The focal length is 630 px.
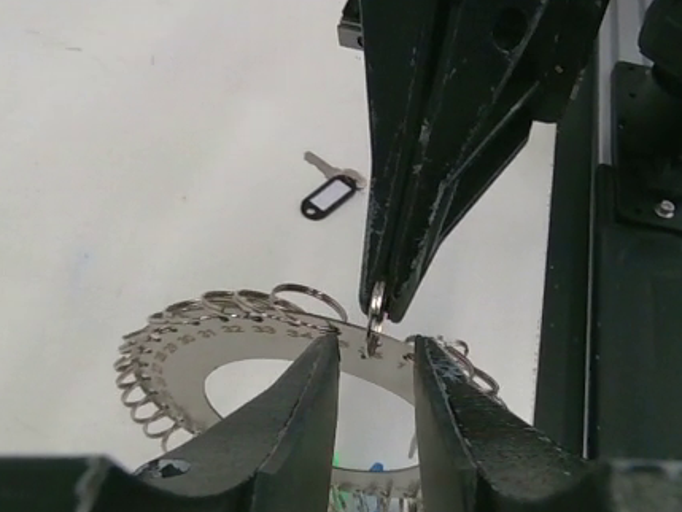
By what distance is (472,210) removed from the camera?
1.506ft

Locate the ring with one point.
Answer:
(186, 349)

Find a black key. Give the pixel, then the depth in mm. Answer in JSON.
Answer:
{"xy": [326, 196], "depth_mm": 458}

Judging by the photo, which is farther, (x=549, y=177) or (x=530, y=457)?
(x=549, y=177)

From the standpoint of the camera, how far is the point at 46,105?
50.4cm

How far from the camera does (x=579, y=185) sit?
19.20 inches

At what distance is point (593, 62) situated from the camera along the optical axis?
1.907ft

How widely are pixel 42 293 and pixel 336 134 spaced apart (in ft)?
0.79

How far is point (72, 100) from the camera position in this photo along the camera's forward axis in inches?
19.99

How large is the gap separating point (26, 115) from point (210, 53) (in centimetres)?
15.7

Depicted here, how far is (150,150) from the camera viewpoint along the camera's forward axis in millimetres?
479

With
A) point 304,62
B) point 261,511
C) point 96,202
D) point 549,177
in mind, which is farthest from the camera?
point 304,62

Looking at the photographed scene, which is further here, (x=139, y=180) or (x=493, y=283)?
(x=139, y=180)

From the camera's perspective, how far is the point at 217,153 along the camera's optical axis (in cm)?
48.0

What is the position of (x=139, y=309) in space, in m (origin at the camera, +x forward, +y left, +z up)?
(0.395, 0.125, -0.033)

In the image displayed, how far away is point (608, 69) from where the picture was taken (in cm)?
57.0

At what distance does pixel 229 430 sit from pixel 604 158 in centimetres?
48.1

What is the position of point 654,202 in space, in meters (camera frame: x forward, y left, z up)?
(0.463, -0.240, 0.041)

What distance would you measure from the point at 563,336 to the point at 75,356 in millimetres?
304
